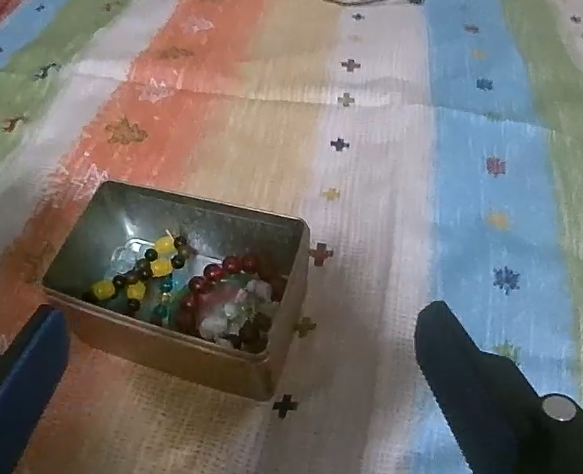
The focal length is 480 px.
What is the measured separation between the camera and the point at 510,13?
548 mm

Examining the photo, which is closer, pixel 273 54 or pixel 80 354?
pixel 80 354

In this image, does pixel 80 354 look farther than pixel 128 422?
Yes

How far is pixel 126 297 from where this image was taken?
0.995 ft

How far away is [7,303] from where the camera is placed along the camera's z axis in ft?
0.98

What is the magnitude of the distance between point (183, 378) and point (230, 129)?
22.8 centimetres

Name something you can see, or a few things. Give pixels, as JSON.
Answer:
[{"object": "small metal tin", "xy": [291, 301]}]

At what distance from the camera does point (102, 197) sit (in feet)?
0.97

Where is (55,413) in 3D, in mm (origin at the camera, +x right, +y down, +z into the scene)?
(-142, 113, 257)

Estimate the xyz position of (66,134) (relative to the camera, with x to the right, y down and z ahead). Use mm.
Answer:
(-209, -93, 405)

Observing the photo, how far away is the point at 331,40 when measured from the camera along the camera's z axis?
0.49m

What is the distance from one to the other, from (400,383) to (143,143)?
0.29 m

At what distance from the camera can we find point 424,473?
24.1cm

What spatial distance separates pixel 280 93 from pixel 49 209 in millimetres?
237

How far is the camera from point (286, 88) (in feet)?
1.46

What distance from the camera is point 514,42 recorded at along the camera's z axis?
0.50 metres

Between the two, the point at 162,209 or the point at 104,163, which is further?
the point at 104,163

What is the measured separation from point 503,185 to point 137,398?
322 mm
